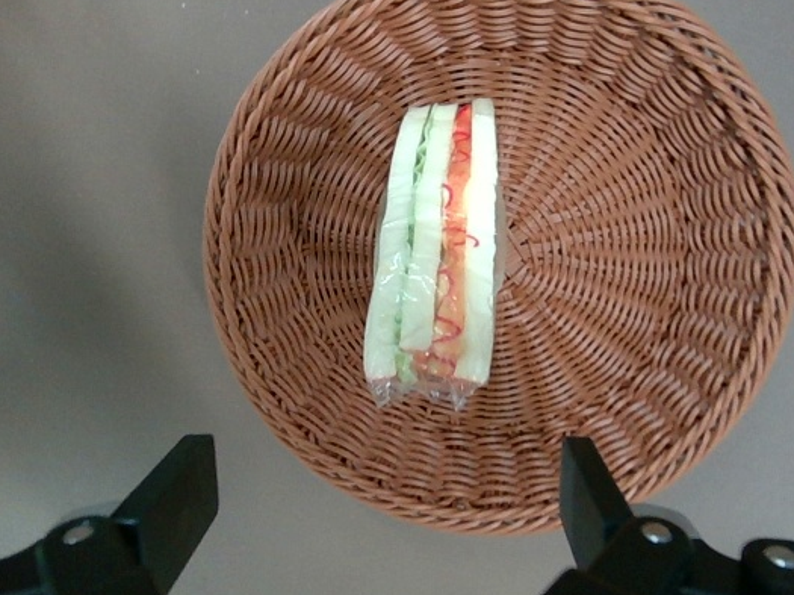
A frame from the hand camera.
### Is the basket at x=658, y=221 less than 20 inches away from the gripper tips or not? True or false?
true

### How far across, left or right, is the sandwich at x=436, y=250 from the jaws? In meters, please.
My estimate is 0.012 meters right.

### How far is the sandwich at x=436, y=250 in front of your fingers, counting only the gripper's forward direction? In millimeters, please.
About 90 millimeters along the axis.

